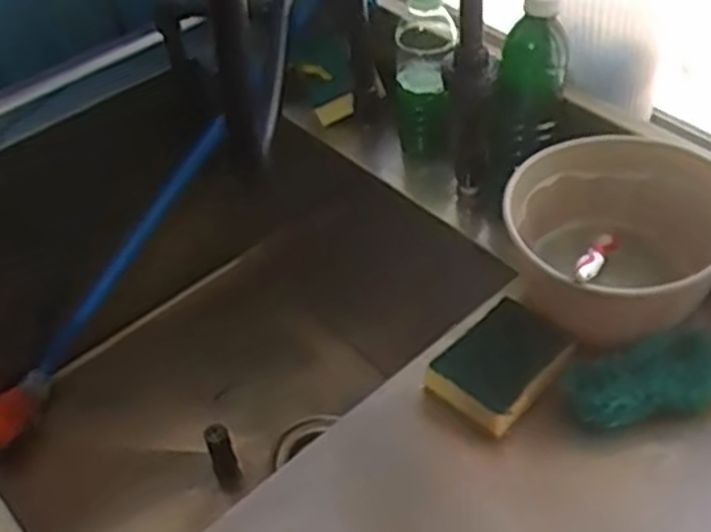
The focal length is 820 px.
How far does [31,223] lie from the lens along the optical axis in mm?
870

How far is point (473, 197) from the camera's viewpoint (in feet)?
2.495

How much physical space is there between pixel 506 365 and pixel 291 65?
1.309ft

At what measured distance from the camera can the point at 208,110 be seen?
0.849 meters

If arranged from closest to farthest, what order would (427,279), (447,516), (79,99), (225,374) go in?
(447,516)
(79,99)
(427,279)
(225,374)

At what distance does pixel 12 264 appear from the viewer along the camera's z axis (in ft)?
2.953

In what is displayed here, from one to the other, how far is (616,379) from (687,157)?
0.640ft

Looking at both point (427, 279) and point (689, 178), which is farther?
point (427, 279)

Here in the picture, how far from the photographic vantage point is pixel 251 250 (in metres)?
1.086

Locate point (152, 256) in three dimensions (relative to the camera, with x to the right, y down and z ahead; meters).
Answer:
(-0.238, -0.012, 0.990)

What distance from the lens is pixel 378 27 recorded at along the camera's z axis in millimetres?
802

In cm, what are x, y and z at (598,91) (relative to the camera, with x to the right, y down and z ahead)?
(21.9, -15.7, 71.8)

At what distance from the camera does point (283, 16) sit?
0.822 metres

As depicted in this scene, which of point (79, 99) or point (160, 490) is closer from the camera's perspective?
point (79, 99)

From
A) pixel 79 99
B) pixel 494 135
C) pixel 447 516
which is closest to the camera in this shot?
pixel 447 516

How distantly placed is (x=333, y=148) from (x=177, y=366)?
38.4cm

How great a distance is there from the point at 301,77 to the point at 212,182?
15.2 centimetres

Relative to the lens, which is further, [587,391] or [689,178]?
[689,178]

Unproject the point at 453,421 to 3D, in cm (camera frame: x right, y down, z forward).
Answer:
(7.3, 11.5, 60.9)

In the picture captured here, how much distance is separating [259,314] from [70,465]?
0.280 m

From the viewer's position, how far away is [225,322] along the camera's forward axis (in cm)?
107.8

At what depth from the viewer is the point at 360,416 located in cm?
61.1

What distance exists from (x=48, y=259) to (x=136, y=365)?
0.208 meters
